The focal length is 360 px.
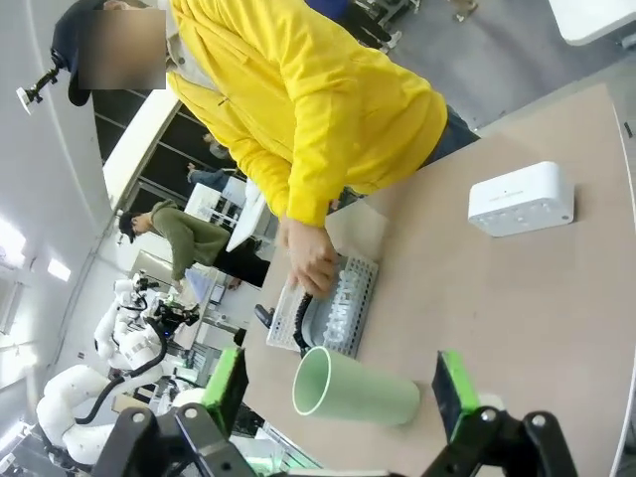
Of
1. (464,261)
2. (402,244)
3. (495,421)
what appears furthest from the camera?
(402,244)

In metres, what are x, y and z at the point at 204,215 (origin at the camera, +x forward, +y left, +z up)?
(4.456, 1.467, 0.387)

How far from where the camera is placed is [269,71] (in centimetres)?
65.1

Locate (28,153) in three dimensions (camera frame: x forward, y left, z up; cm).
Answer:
(193.4, 208.8, 66.0)

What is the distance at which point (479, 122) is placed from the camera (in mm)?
1814

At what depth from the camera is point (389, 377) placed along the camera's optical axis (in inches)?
17.41

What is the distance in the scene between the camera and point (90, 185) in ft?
11.705

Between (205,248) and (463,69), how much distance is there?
2.201 meters

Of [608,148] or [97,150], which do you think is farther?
[97,150]

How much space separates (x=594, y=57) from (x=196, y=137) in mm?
5689

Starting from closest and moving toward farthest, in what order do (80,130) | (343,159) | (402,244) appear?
(343,159) < (402,244) < (80,130)

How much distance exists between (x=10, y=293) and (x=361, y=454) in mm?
3185

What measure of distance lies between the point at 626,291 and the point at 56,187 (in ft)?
11.943

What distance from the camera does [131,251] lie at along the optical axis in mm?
4925

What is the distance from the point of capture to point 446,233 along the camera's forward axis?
55.7cm

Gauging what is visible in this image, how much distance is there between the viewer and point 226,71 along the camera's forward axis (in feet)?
2.222

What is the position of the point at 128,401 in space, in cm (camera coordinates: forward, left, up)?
(240.5, 151.0, -124.5)

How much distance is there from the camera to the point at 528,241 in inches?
15.93

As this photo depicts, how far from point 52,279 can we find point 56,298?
1.653ft

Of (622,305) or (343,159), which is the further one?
(343,159)

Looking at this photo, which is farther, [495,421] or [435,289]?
[435,289]

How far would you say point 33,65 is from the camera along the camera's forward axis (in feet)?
4.986

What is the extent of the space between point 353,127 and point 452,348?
0.389 metres
